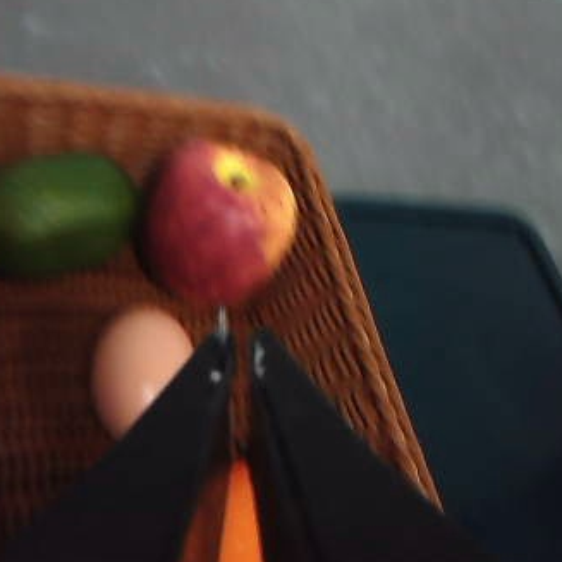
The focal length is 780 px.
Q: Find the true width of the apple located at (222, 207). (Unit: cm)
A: Roughly 6.9 cm
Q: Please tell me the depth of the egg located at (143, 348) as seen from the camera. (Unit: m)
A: Roughly 0.320 m
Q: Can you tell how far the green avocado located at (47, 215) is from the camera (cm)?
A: Roughly 33.4 cm
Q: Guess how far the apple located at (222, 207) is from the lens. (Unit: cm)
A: Roughly 34.5 cm
